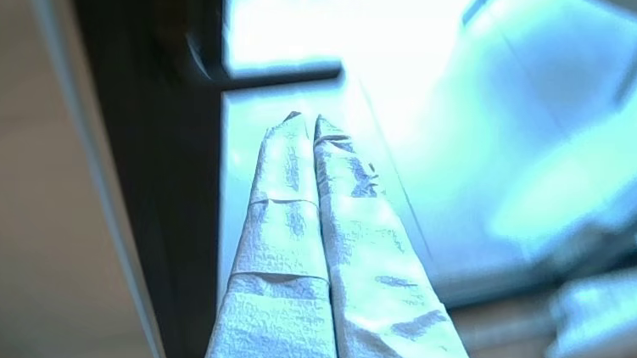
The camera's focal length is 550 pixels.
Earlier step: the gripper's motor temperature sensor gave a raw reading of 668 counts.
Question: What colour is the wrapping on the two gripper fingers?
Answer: The wrapping on the gripper fingers is white.

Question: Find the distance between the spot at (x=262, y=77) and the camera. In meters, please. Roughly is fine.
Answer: 0.38

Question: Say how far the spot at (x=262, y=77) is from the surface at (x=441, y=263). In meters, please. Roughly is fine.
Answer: 1.19

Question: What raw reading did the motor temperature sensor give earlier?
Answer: 668 counts

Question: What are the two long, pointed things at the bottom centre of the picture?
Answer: The gripper's wrapped fingers

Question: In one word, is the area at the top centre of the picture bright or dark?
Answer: Bright

